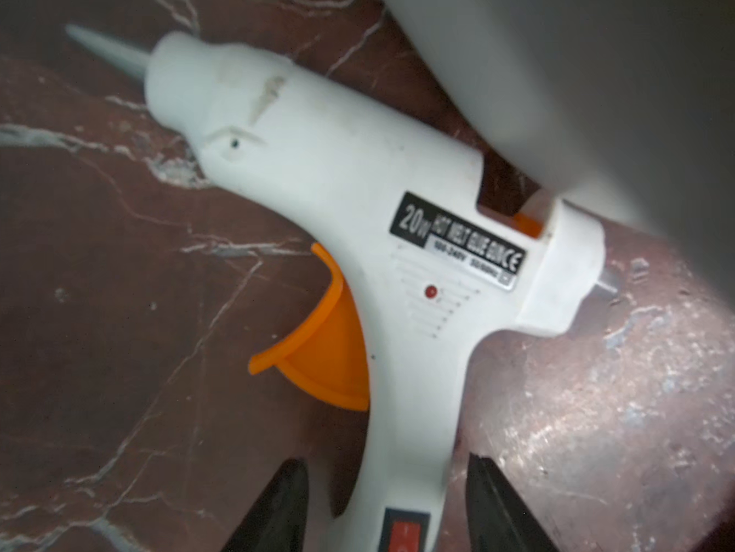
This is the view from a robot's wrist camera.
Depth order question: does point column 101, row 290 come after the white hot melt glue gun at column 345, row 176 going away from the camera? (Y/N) Y
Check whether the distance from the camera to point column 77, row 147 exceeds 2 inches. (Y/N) Y
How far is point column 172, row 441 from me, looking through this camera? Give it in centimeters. Point column 172, row 441 sits about 10.9 centimeters away.
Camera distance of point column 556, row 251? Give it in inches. The camera is 3.0 inches from point column 556, row 251.
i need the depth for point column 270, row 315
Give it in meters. Roughly 0.103 meters from the viewpoint.
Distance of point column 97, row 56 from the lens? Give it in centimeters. It's roughly 9.5 centimeters from the lens.
